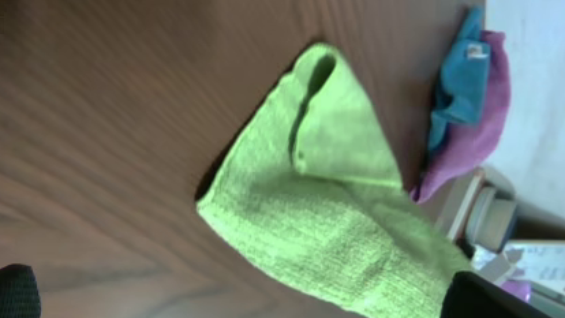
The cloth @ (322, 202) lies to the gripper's right.
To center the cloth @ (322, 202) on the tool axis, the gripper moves 6.3 cm right and 11.6 cm down.
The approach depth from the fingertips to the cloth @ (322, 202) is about 20.1 cm.
